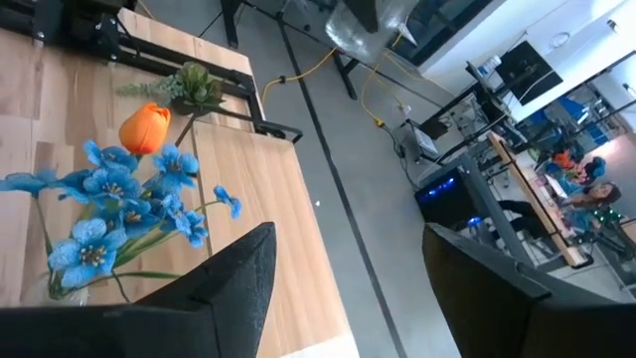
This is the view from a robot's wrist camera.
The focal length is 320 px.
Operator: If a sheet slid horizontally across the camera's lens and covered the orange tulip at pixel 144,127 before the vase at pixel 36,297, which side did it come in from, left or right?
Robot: Right.
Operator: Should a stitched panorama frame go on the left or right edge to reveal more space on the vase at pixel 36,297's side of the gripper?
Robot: Left.
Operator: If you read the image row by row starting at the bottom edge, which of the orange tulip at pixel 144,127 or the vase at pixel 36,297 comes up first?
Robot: The vase.
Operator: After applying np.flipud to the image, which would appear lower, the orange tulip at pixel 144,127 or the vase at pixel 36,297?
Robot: The orange tulip.
